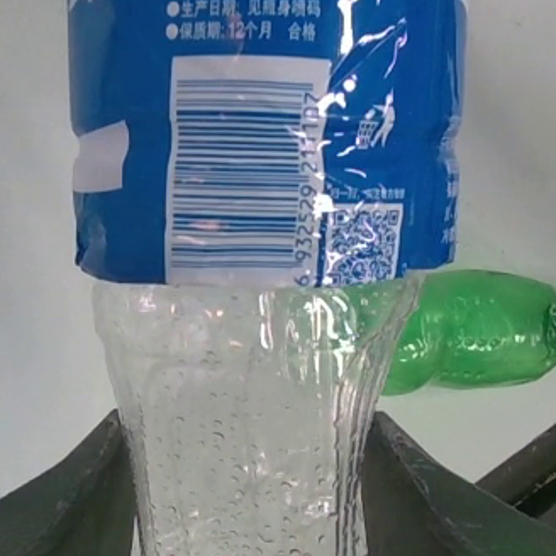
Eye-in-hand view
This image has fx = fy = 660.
**If I exchange the positions of the green bottle at pixel (x=485, y=328) and the blue label at pixel (x=266, y=78), which way does the blue label at pixel (x=266, y=78) travel in this photo, right or left?
(1) left
(2) right**
(2)

**Facing the camera, which way do I nudge the green bottle at pixel (x=485, y=328) so it gets nearer the barcode at pixel (x=244, y=170), my right or left?
(1) left
(2) right**
(2)

**After exchanging the positions of the barcode at pixel (x=244, y=170) and the green bottle at pixel (x=485, y=328), would the camera see the green bottle at pixel (x=485, y=328) as the more distant of the two?
(1) no
(2) yes**
(1)

**A caption banner slides in from one edge of the photo. From which edge, top or bottom, must it come to cover the blue label at pixel (x=266, y=78) before the barcode at pixel (x=244, y=170)?
(1) bottom
(2) top**
(2)

